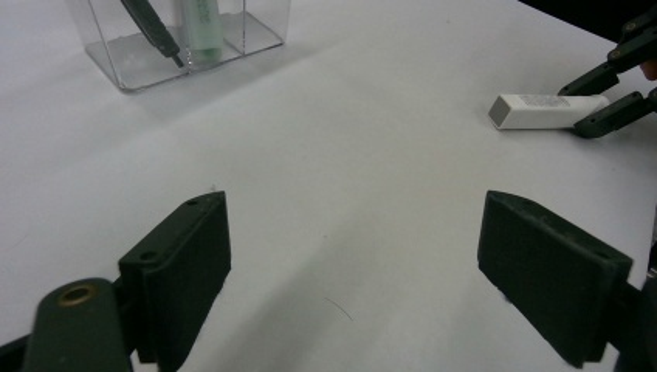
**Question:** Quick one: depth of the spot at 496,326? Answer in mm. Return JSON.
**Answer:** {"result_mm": 153}

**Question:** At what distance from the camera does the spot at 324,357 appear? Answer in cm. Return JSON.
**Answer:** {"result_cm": 13.1}

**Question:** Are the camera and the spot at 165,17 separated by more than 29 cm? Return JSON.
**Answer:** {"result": false}

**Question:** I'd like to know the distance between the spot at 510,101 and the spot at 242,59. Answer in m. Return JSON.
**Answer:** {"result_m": 0.193}

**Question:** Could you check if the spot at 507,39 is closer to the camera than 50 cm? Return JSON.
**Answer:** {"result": true}

